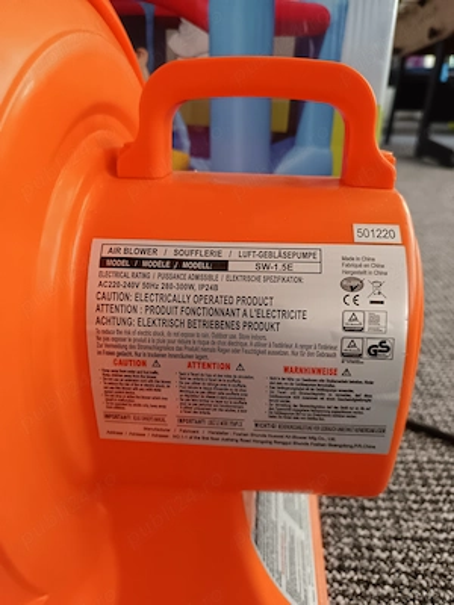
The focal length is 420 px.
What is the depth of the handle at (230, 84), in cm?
22.6
